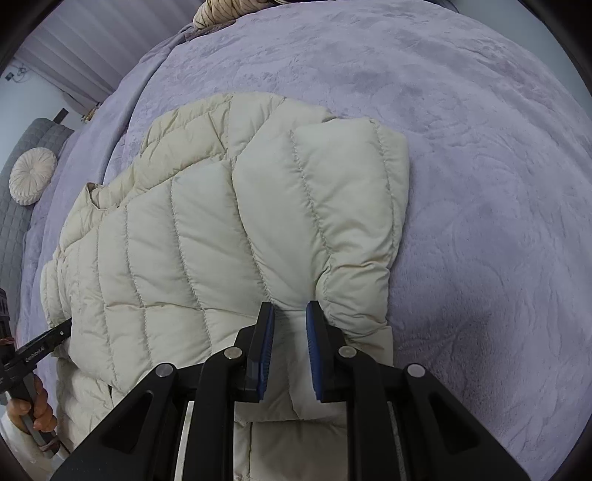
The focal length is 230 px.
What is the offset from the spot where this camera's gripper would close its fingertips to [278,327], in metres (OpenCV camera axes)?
(-0.008, 0.000, -0.024)

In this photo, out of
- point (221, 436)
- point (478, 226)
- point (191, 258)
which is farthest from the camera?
point (191, 258)

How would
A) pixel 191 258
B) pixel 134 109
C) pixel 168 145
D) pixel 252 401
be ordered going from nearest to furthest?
pixel 252 401
pixel 191 258
pixel 168 145
pixel 134 109

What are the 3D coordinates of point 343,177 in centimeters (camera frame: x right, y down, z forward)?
(2.2, -3.2, 9.3)

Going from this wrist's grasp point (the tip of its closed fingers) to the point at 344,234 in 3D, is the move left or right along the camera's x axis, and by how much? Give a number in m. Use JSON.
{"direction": "right", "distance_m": 0.021}

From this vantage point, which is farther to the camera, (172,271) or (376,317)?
(172,271)

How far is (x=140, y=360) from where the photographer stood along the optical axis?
0.11m

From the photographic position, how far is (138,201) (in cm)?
12.8

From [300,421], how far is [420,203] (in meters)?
0.13

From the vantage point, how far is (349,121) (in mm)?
97

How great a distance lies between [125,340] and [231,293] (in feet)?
0.29

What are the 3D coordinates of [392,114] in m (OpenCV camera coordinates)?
(0.065, -0.088, 0.116)

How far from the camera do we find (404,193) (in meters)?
0.09

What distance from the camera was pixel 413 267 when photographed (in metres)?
0.10

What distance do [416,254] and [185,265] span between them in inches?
4.78

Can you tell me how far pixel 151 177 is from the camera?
15.2 cm

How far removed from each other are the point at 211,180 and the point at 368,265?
0.10 metres

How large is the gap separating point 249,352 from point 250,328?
0.68 inches

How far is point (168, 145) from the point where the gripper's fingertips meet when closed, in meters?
0.16

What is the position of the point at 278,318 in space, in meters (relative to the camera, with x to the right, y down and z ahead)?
(-0.006, 0.033, 0.107)

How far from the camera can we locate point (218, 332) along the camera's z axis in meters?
0.11

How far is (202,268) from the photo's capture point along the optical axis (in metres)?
0.11

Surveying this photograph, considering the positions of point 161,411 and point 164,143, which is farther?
point 164,143

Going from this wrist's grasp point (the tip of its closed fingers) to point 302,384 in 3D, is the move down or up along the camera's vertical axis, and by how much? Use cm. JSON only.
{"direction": "down", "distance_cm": 2.3}

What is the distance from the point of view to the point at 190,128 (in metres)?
0.14

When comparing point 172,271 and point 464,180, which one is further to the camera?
point 172,271

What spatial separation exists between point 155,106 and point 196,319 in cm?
39.6
